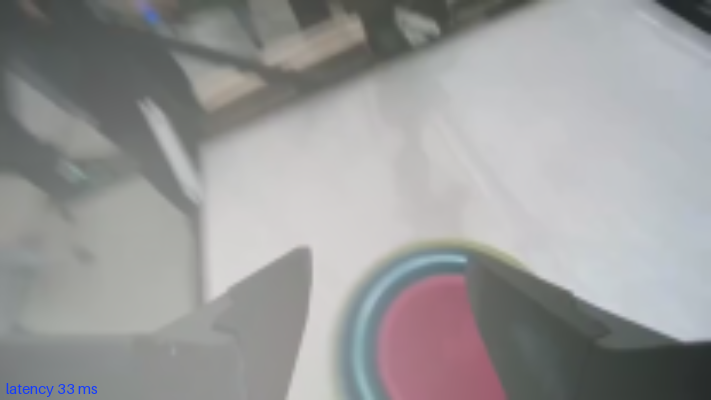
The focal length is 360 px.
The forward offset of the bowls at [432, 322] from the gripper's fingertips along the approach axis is 156 mm.
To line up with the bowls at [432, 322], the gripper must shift right.
